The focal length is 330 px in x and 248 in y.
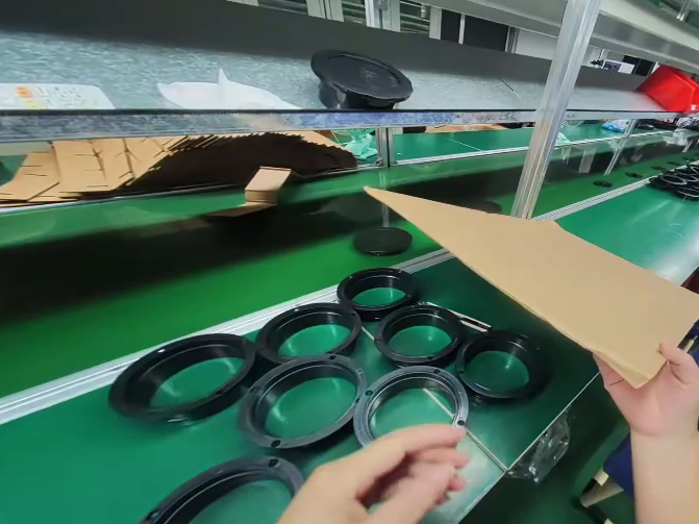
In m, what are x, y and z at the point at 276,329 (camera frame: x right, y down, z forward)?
(-0.085, 0.118, 0.554)

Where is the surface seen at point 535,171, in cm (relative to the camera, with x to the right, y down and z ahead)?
(37.1, -25.9, 62.5)

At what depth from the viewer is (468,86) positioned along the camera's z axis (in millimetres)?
588

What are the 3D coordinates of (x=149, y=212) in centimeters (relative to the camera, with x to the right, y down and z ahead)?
(-44.4, -17.3, 111.8)

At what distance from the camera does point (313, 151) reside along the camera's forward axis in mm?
1142

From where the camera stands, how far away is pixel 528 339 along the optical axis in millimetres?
435

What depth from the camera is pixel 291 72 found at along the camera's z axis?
50.6 centimetres

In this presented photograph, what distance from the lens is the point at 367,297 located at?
0.64m

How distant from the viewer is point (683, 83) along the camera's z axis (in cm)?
74.1

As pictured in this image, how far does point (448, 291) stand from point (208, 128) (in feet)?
1.39

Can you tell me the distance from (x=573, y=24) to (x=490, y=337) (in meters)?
0.69

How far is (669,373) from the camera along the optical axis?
0.24m

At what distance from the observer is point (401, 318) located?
533mm

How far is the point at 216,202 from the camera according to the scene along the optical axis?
106.1 centimetres
